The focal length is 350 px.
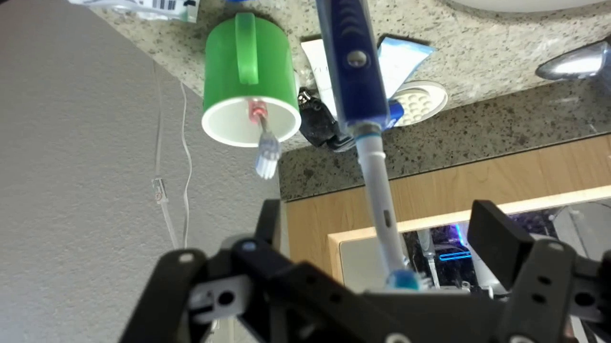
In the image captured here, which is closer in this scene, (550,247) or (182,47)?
(550,247)

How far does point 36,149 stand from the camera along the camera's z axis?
0.831m

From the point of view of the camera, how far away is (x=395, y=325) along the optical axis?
0.074m

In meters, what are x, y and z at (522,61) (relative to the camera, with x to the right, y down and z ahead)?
(0.225, -0.116, 0.368)

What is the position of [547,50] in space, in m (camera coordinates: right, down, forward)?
(0.242, -0.123, 0.355)

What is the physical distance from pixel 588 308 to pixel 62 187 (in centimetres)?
88.1

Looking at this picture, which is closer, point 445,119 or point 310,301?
point 310,301

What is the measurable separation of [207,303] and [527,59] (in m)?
0.397

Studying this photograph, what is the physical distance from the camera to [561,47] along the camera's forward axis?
0.352m

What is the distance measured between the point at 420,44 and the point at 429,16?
0.028m

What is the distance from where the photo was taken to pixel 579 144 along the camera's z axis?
15.19 inches

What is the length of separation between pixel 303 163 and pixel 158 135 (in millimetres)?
287

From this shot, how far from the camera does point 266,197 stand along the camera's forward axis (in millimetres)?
534

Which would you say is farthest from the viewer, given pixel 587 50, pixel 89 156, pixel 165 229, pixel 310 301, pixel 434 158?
pixel 89 156

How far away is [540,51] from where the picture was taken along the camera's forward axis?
354mm

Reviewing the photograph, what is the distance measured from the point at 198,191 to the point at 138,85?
0.339 metres

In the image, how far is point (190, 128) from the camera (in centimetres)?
63.6

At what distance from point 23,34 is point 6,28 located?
0.088 meters

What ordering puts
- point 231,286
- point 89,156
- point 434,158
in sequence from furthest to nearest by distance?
point 89,156, point 434,158, point 231,286

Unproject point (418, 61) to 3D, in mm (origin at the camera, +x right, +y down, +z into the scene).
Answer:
(106, -106, 334)

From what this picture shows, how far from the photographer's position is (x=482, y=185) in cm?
41.3

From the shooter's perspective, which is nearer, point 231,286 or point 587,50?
point 231,286

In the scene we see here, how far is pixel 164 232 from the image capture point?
0.600 metres
